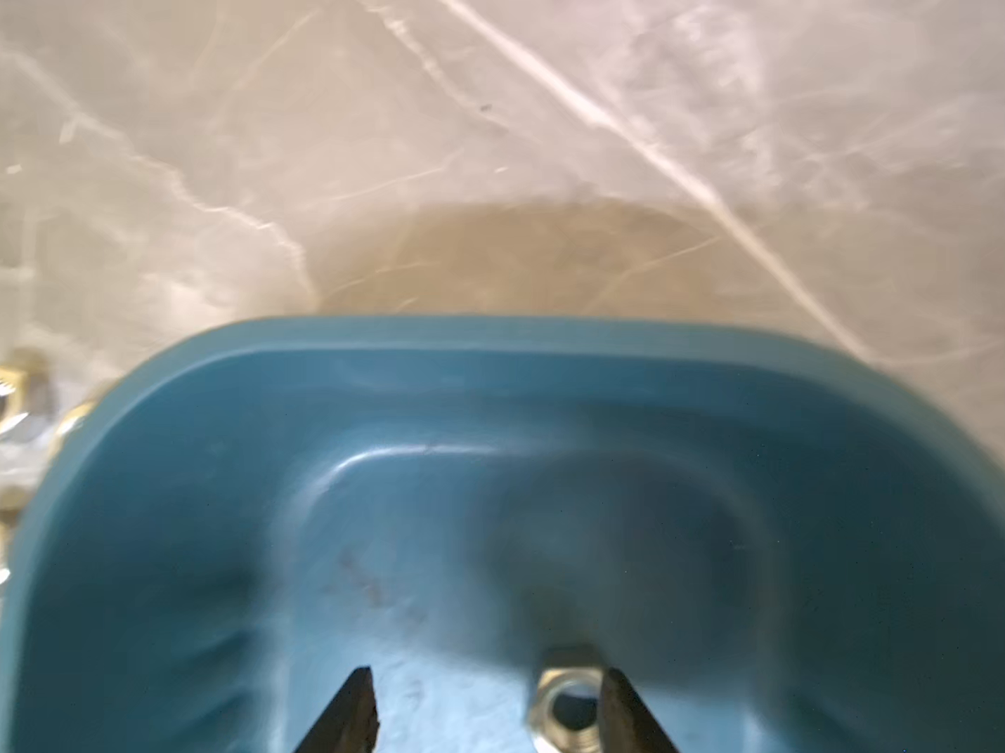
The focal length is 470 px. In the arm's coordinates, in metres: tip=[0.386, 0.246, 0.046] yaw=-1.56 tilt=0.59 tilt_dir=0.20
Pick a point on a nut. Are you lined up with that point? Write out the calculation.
Nut: pixel (566, 718)
Going straight down, the gripper lands at: (497, 634)
Offset right in the picture: about 0.019 m
Offset up in the picture: about -0.020 m
Picture right, in the arm's axes = (cos(yaw), sin(yaw)) = (cos(-1.56), sin(-1.56)) = (0.011, -1.000)
Picture up, in the arm's axes = (-sin(yaw), cos(yaw)) = (1.000, 0.011)
Move = offset right * picture right + offset up * picture up = 0.019 * (0.011, -1.000) + (-0.020) * (1.000, 0.011) = (-0.020, -0.019) m
Goal = tip + move = (0.386, 0.246) + (-0.020, -0.019) = (0.366, 0.227) m
Length of the move = sqrt((-0.020)^2 + (-0.019)^2) = 0.028 m
Lined up (within 0.02 m)? 0.028 >= 0.02, so no
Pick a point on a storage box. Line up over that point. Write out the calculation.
Storage box: pixel (447, 336)
Going straight down, the gripper lands at: (497, 634)
Offset right in the picture: about -0.002 m
Offset up in the picture: about 0.061 m
Picture right, in the arm's axes = (cos(yaw), sin(yaw)) = (cos(-1.56), sin(-1.56)) = (0.011, -1.000)
Picture up, in the arm's axes = (-sin(yaw), cos(yaw)) = (1.000, 0.011)
Move = offset right * picture right + offset up * picture up = -0.002 * (0.011, -1.000) + 0.061 * (1.000, 0.011) = (0.061, 0.003) m
Goal = tip + move = (0.386, 0.246) + (0.061, 0.003) = (0.447, 0.249) m
Length of the move = sqrt(0.061^2 + 0.003^2) = 0.061 m
Lined up to begin with (within 0.02 m)? 0.061 >= 0.02, so no
